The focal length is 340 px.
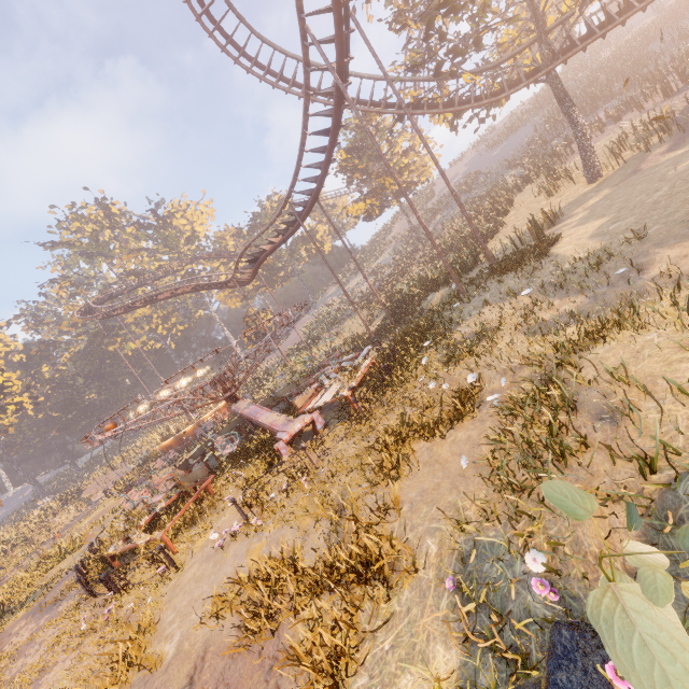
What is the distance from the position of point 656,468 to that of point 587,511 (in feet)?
5.16

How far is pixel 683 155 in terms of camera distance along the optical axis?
541 inches

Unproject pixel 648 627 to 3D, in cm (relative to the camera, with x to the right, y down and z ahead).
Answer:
(131, 122, 149)

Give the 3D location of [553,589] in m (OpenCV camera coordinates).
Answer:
(1.82, 2.13, 3.00)

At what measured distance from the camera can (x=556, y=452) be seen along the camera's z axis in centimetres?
389

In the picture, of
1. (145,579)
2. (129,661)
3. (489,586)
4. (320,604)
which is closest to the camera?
(489,586)

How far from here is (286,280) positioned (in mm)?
63969

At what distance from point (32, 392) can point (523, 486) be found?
7972 cm

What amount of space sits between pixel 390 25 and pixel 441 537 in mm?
27848

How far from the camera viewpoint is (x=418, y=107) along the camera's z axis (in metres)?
20.6

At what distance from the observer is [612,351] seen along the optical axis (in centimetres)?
514

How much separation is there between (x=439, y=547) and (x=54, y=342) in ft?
301

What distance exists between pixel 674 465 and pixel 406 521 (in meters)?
3.30

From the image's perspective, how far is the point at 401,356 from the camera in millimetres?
11945

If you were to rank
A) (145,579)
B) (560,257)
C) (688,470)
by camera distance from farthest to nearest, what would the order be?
(560,257)
(145,579)
(688,470)

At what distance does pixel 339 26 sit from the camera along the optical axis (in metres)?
12.7

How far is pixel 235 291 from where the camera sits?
68125mm

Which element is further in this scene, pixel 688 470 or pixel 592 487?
pixel 592 487

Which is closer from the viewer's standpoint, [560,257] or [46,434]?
[560,257]

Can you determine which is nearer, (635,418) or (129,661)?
(635,418)

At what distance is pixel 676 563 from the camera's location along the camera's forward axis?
107 inches

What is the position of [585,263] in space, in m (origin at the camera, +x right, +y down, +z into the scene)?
(6.89, -2.33, 9.87)

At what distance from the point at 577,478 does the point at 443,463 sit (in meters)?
2.74
